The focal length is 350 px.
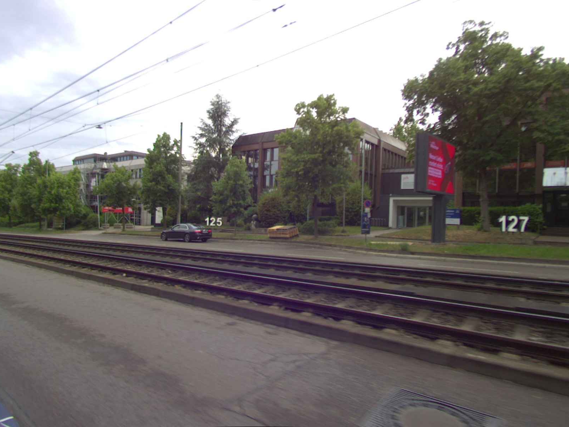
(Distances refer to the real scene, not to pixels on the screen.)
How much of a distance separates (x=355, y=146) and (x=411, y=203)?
15.8m

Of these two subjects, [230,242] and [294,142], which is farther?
[230,242]

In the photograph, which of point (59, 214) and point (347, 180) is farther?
point (59, 214)

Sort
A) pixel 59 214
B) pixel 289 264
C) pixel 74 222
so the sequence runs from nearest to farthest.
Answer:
pixel 289 264 → pixel 59 214 → pixel 74 222

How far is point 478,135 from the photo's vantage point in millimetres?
20483

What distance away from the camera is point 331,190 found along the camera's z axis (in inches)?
917

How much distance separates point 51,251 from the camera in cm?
1769

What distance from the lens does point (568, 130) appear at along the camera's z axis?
18.7 metres

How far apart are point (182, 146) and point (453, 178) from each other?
1015 inches

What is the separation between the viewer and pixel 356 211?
106 feet

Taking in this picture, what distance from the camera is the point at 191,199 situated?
4315cm

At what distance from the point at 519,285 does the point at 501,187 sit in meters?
22.5

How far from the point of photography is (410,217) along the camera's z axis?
41099 mm

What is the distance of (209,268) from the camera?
10.3 meters

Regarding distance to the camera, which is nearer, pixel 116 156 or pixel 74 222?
pixel 74 222

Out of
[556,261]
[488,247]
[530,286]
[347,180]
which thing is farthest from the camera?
[347,180]

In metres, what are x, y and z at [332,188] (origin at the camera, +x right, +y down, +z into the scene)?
(2.99, -1.56, 22.58)

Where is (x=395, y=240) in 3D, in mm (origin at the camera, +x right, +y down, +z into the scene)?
(6256, 1459, 20699)

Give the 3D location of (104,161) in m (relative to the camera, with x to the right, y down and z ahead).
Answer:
(-38.48, -10.93, 73.08)

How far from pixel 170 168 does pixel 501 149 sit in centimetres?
2778

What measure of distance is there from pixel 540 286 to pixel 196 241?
23.4 meters

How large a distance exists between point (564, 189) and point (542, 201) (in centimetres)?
159

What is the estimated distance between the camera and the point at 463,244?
741 inches
